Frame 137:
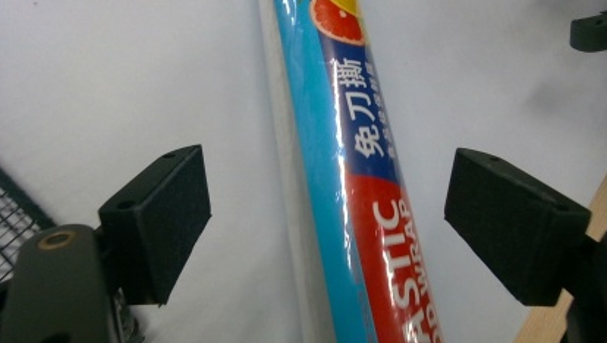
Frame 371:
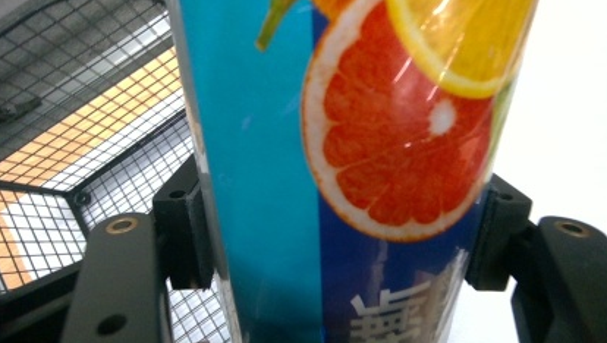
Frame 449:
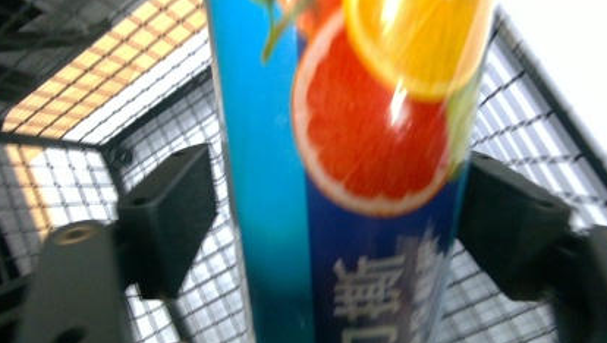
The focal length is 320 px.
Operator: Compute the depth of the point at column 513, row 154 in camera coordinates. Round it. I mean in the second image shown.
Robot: 30 cm, roughly.
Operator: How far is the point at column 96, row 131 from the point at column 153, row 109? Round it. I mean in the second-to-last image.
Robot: Straight line: 6 cm.
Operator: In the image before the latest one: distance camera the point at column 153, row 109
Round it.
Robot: 32 cm.
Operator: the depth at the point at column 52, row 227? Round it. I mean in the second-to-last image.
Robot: The camera is 30 cm from the point at column 52, row 227.
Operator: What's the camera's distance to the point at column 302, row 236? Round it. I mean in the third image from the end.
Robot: It's about 14 cm away.
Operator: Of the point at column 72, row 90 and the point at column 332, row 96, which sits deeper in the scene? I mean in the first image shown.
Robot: The point at column 72, row 90 is the more distant one.
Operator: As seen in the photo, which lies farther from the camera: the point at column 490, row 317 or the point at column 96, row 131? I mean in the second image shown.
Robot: Probably the point at column 96, row 131.
